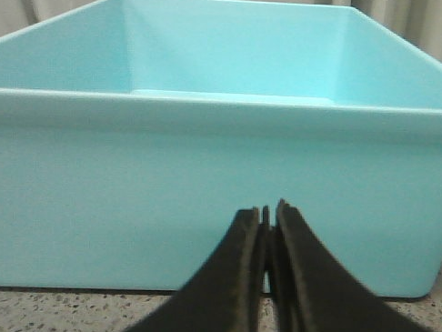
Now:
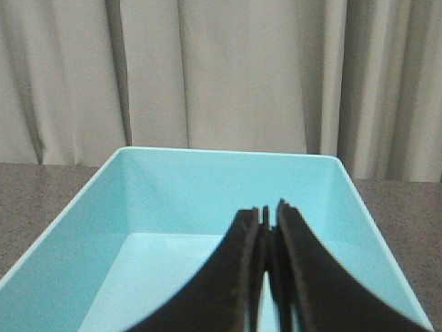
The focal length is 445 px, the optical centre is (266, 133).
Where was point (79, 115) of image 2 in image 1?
out of view
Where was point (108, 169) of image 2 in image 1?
[106, 6]
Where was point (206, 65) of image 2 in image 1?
out of view
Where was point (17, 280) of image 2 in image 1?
[9, 59]
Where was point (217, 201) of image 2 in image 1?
[224, 56]
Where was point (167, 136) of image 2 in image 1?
hidden
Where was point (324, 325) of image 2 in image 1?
on the gripper
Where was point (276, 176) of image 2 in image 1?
[286, 28]
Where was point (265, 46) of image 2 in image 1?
out of view
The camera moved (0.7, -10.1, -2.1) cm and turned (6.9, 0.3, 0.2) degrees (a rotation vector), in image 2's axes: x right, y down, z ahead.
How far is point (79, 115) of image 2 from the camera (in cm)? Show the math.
Same point in image 1: out of view, so can't triangulate
Depth ~ 66.9 cm
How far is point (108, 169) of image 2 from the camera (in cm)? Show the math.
Same point in image 1: (106, 6)
Lens distortion: small
With the camera's turn undone = (106, 6) rotated by (-6.9, -0.3, -0.2) degrees = (107, 63)
Shift in y = 63 - 169 = -106 px
Pixels from centre = 63 - 133 = -70 px
Depth = (focal length * move down - pixels from centre * move ahead) / shift = (445 * (-10.1) - (-70) * (-2.1)) / (-106) = (-4494.5 - 147) / (-106) = -4641.5 / (-106) = 43.8 cm
